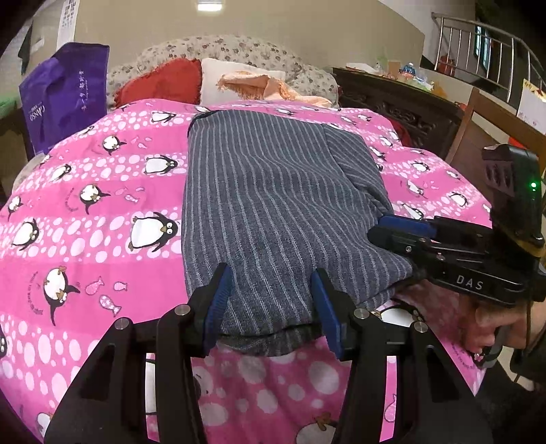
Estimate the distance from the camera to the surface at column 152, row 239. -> 6.9 inches
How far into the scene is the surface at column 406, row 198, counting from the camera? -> 12.9 inches
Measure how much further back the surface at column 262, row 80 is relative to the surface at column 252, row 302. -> 22.2 inches
